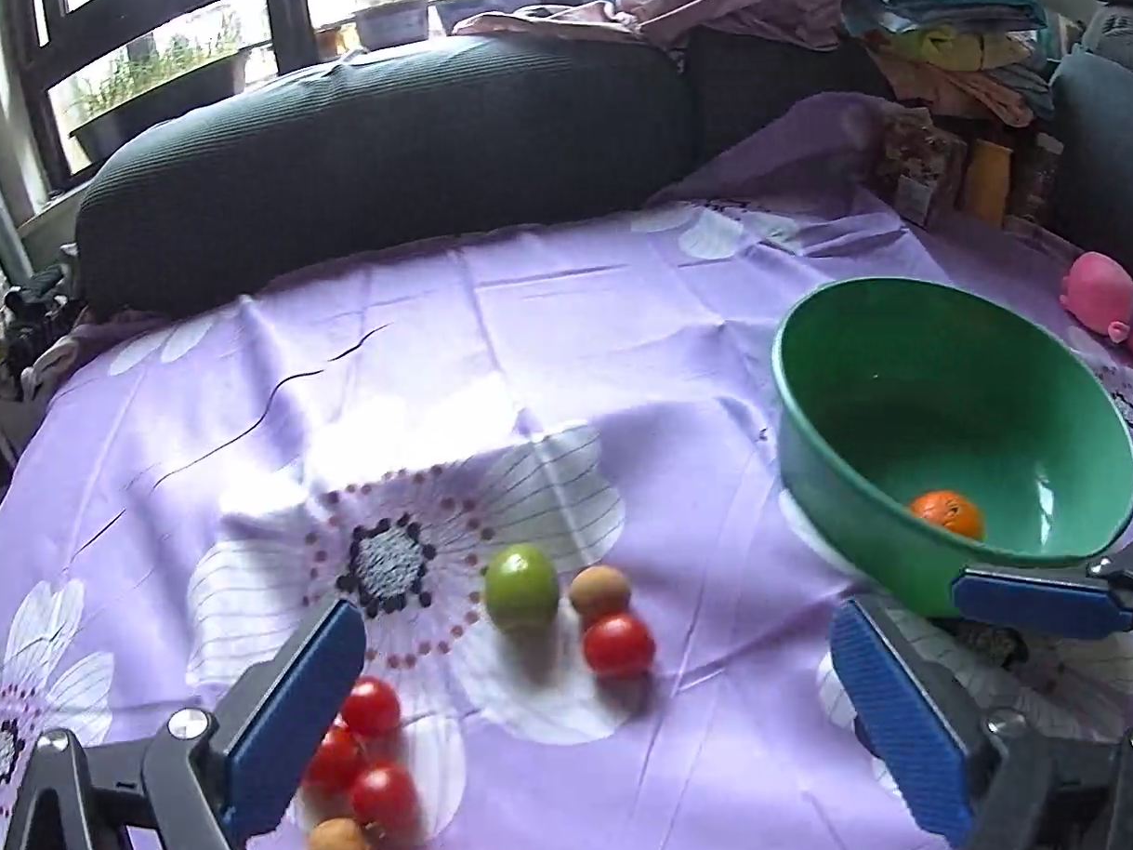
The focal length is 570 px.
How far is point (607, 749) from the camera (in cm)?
19.7
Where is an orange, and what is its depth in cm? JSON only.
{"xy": [951, 511], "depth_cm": 22.5}
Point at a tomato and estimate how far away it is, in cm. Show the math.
Position in the image: (614, 645)
Edges: (583, 646), (654, 643)
Size in pixels = sqrt((654 - 583)**2 + (646 - 643)**2) = 71 px
Physical size ~ 2.8 cm
Depth = focal length * physical size / size in pixels = 570 * 2.8 / 71 = 22.5 cm
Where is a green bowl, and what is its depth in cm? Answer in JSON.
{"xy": [909, 390], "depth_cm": 32.0}
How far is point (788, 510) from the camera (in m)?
0.237
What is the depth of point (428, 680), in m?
0.221
